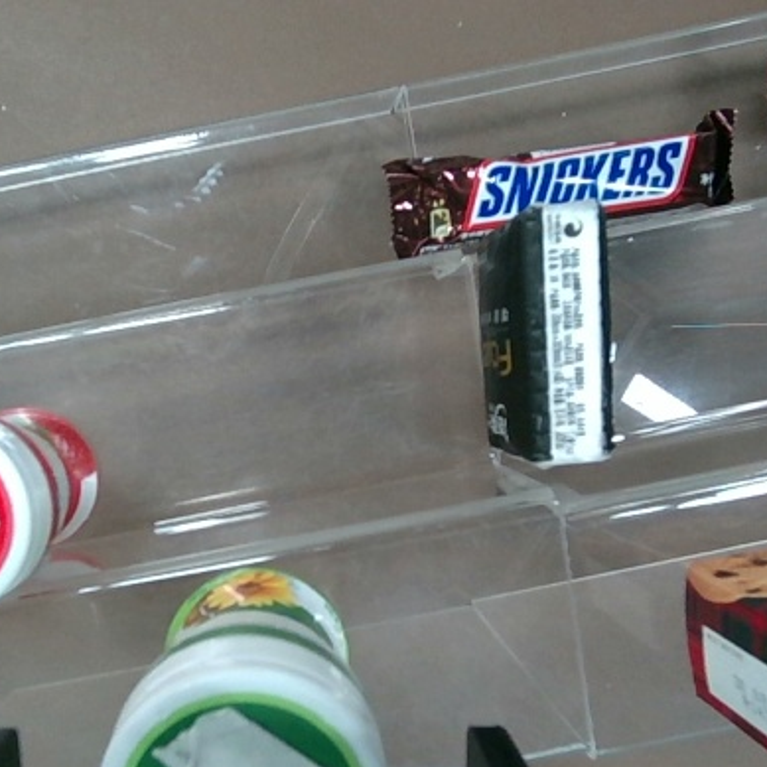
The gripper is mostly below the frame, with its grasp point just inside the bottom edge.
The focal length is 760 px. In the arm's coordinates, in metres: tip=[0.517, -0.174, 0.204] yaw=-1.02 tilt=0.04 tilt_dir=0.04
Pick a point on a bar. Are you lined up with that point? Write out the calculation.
Bar: at (578, 184)
Where the gripper would land: (247, 735)
Gap right in the image ≈ 0.129 m
Gap up in the image ≈ 0.153 m
Image right, in the arm's axes = (cos(yaw), sin(yaw)) = (cos(-1.02), sin(-1.02)) = (0.523, -0.852)
Image up, in the arm's axes = (-sin(yaw), cos(yaw)) = (0.852, 0.523)
Move = gap right × image right + gap up × image up = 0.129 × (0.523, -0.852) + 0.153 × (0.852, 0.523) = (0.198, -0.030) m
New position = tip + move = (0.517, -0.174) + (0.198, -0.030) = (0.715, -0.204) m
Length of the move = √(0.198² + (-0.030)²) = 0.200 m
Lined up (within 0.02 m)? 0.200 ≥ 0.02, so no
